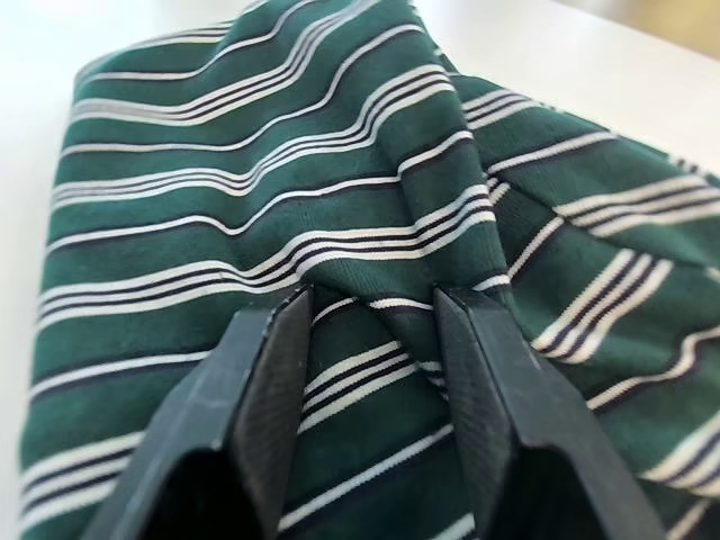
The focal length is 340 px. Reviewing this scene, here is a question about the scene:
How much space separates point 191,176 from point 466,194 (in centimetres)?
9.1

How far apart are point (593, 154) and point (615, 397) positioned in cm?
6.8

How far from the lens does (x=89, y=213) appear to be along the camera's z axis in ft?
0.336

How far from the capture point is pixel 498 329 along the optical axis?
0.067m

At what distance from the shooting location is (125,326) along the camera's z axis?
0.295 ft

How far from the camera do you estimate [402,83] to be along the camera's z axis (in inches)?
4.23

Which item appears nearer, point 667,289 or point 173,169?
point 667,289

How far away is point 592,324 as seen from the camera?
0.282ft

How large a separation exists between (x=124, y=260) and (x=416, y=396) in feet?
0.295

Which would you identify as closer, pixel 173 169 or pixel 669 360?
pixel 669 360

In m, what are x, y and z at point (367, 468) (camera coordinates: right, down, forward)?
(0.001, 0.044, 0.082)

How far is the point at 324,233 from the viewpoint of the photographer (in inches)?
3.90

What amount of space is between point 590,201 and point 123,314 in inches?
5.16

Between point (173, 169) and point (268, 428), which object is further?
point (173, 169)

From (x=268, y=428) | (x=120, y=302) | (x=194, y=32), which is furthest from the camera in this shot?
(x=194, y=32)

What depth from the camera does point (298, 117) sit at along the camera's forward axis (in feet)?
0.410

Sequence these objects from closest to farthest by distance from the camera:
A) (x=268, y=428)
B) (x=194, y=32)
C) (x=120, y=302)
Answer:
(x=268, y=428), (x=120, y=302), (x=194, y=32)

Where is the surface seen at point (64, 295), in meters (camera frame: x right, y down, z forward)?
(-0.078, 0.002, 0.089)

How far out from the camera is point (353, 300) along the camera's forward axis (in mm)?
94

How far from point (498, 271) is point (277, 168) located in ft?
0.253

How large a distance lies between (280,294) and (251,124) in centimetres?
7.9

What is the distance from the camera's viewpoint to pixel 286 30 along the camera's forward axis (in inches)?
5.50

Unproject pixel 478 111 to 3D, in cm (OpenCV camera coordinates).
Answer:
(3.7, -5.6, 11.1)
